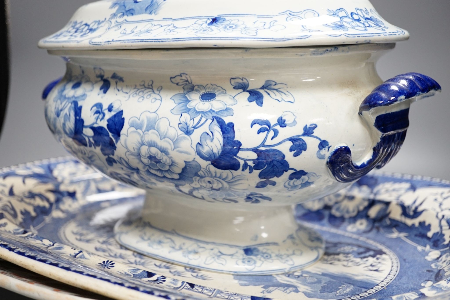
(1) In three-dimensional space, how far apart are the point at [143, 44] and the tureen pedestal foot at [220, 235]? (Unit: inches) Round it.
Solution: 7 inches
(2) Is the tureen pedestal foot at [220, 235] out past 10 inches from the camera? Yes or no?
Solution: yes
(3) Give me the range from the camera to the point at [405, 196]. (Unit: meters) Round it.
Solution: 0.79 meters
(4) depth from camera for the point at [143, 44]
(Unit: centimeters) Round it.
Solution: 59 centimeters
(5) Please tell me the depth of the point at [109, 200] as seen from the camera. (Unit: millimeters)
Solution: 861 millimeters
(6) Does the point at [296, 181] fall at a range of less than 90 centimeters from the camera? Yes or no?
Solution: yes
